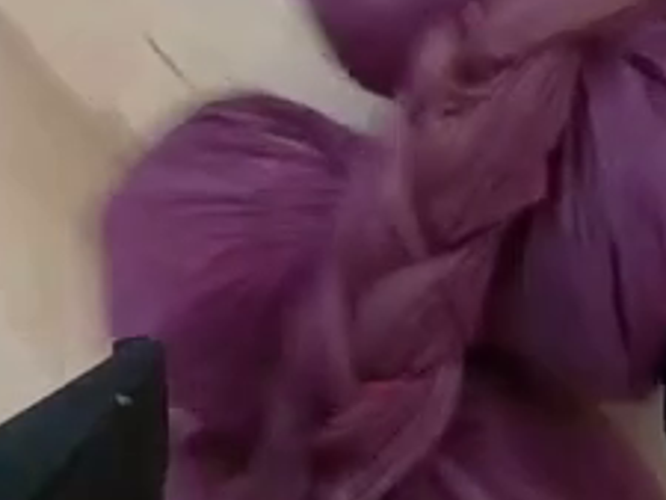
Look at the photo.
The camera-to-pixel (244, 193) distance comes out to 12.5 cm.
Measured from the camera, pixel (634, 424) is 13.8 cm away.
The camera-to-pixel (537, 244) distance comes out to 11.0 cm.
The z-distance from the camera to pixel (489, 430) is 11.7 cm.
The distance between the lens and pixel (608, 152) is 10.6 cm.
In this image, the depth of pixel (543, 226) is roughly 10.9 cm.
